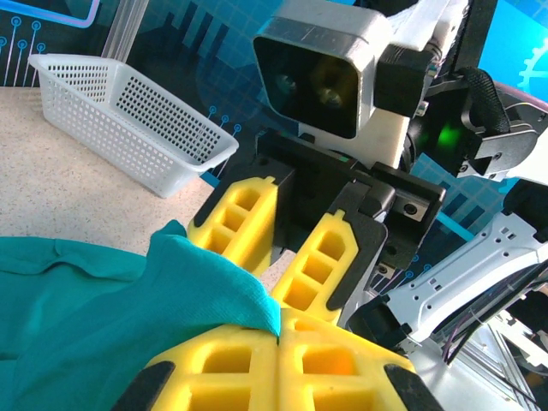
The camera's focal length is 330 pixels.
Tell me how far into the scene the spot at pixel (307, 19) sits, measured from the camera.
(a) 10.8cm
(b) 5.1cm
a
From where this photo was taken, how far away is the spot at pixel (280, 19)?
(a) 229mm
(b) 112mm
b
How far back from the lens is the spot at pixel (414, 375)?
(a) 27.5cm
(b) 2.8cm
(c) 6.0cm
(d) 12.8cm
c
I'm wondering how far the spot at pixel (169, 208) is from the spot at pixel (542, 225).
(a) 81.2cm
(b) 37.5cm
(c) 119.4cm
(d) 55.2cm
d
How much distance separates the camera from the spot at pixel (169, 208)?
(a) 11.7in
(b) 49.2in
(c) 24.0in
c
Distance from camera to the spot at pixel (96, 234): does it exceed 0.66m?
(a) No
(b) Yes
a
